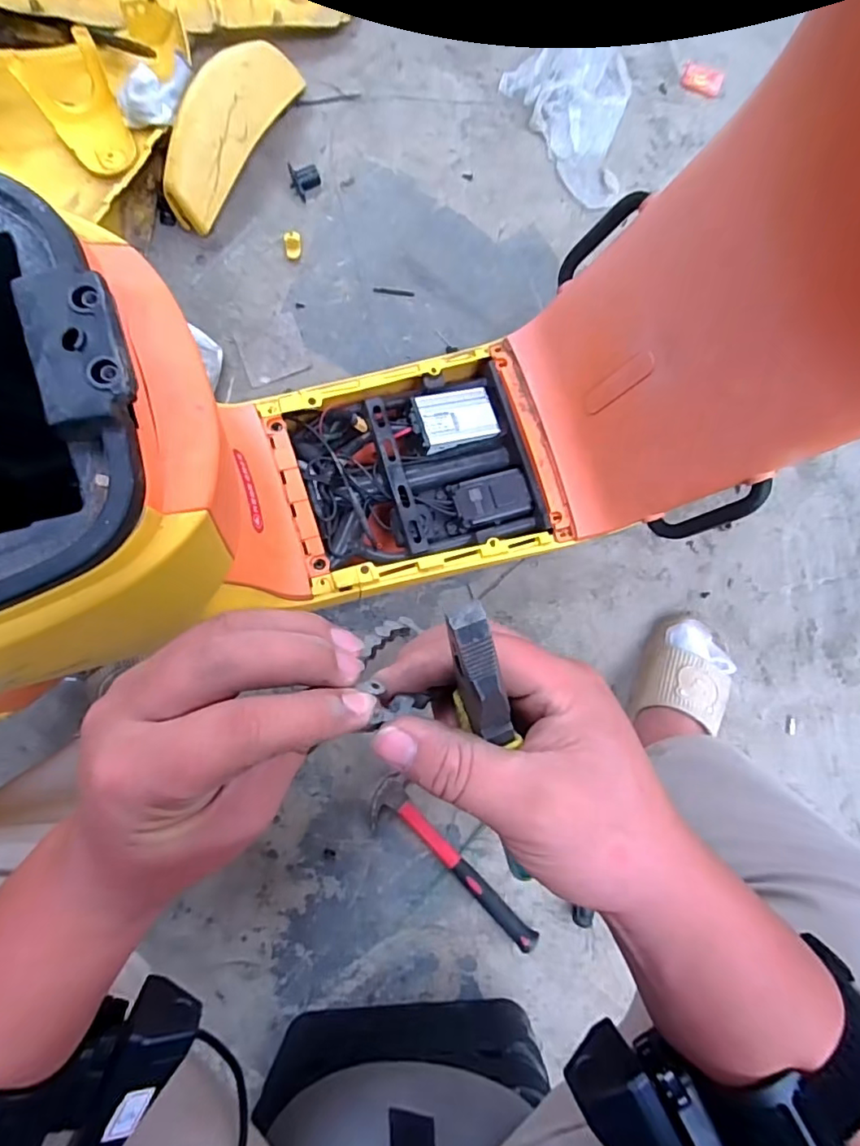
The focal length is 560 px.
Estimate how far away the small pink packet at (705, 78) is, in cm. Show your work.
Endpoints: (681, 73), (722, 86)
Physical span: about 7.4 cm
Span in the image = sqrt((722 - 681)^2 + (86 - 73)^2) = 43 px
Depth = focal length * physical span / span in the image = 560 * 7.4 / 43 = 96.4 cm
